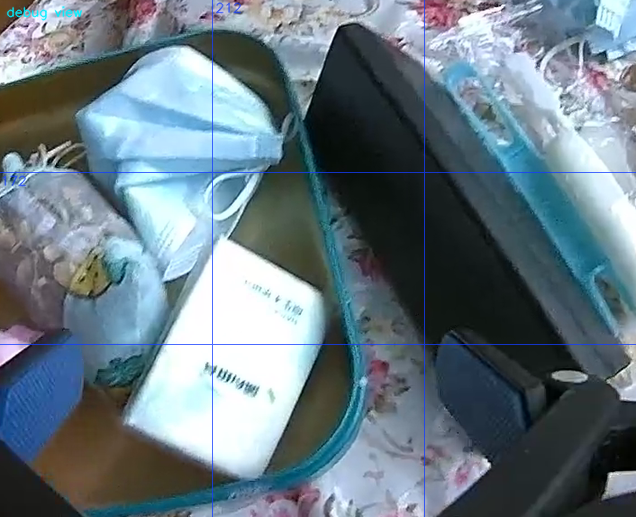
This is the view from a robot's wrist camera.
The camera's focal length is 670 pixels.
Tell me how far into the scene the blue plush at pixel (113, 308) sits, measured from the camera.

207 millimeters

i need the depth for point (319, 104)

269 millimeters

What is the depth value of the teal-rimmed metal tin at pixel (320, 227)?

247 millimeters

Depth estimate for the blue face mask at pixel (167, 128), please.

248 millimeters

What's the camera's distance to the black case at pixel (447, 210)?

222 millimeters

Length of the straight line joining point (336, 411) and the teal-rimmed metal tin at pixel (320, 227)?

67 millimeters

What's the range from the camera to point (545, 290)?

200 millimeters

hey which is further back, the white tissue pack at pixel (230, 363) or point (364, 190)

point (364, 190)

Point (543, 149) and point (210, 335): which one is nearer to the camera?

point (210, 335)

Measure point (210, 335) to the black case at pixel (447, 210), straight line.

88 millimeters

